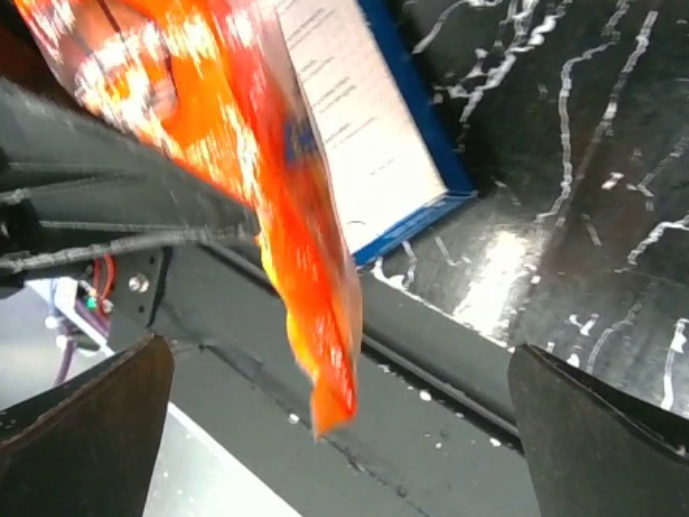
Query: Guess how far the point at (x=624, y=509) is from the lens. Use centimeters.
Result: About 8.7 centimeters
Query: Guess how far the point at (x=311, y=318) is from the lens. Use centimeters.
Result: About 14.3 centimeters
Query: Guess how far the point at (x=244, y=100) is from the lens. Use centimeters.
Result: About 13.0 centimeters
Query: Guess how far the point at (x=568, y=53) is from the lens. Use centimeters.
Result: About 27.0 centimeters
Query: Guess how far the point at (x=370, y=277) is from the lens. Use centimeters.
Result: About 34.3 centimeters
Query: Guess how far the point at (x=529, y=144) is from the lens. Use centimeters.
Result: About 28.3 centimeters
